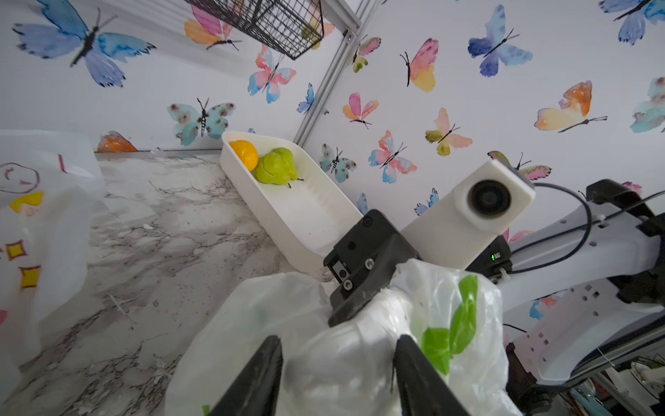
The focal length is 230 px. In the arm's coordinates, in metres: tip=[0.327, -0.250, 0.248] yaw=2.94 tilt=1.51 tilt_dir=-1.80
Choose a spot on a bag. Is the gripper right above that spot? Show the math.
Bag: pixel (63, 169)
Spot straight below the gripper: (335, 344)
Error right in the image ≈ -0.283 m
Error up in the image ≈ 0.215 m
Image right, in the arm's axes = (cos(yaw), sin(yaw)) = (cos(2.94), sin(2.94)) = (-0.980, 0.200)
Image up, in the arm's axes = (-sin(yaw), cos(yaw)) = (-0.200, -0.980)
Move = error right × image right + error up × image up = -0.283 × (-0.980, 0.200) + 0.215 × (-0.200, -0.980) = (0.234, -0.267) m
Target = tip + move = (0.327, -0.250) + (0.234, -0.267) = (0.561, -0.517) m
Distance to move = √(0.234² + (-0.267)²) = 0.355 m
Lined up (within 0.02 m)? 0.355 ≥ 0.02, so no
